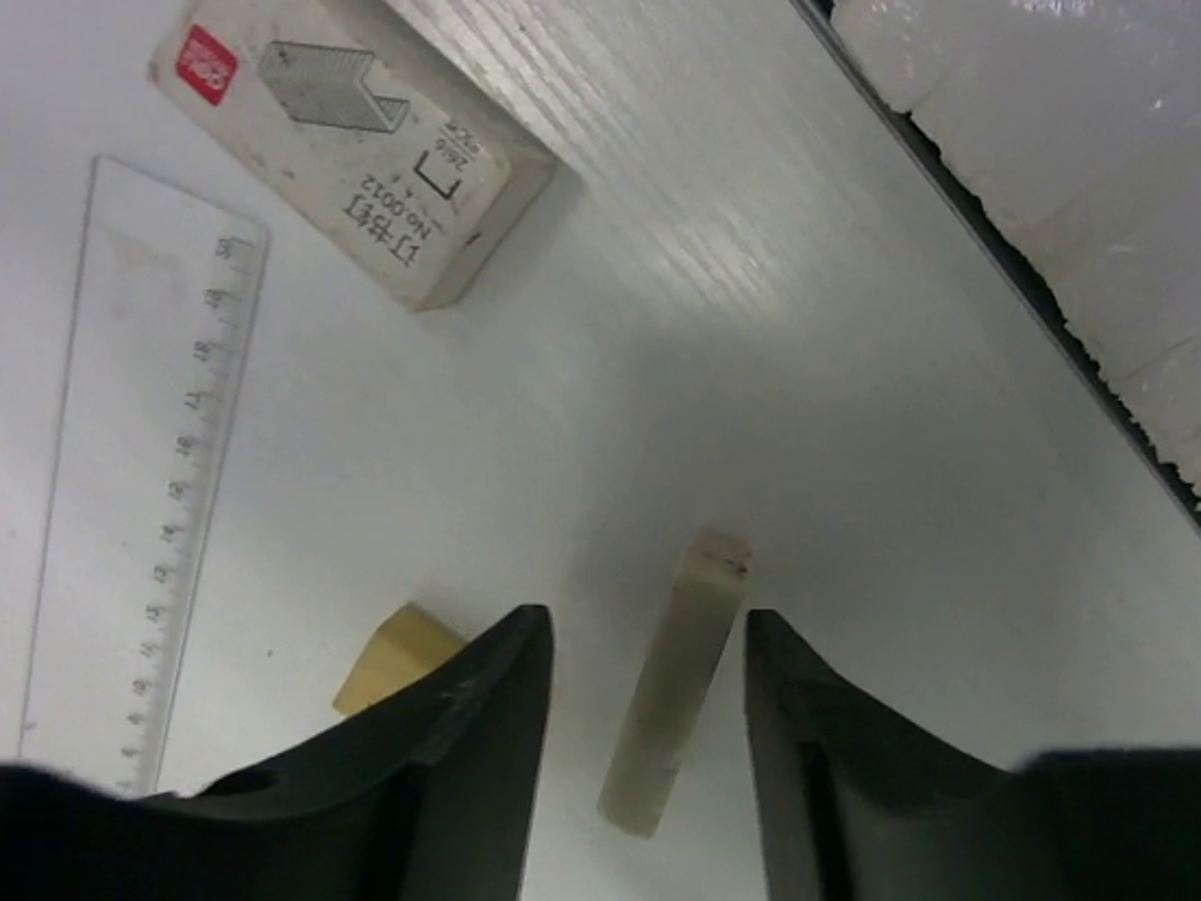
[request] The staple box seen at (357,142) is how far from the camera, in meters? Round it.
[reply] about 0.13 m
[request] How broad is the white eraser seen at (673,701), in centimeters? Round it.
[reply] about 1 cm
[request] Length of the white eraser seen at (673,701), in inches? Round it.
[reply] about 2 in
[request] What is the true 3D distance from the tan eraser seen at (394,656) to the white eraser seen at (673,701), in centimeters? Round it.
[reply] about 5 cm
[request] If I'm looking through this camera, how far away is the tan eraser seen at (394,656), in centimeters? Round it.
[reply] about 16 cm
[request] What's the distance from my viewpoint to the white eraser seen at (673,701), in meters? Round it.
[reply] about 0.14 m
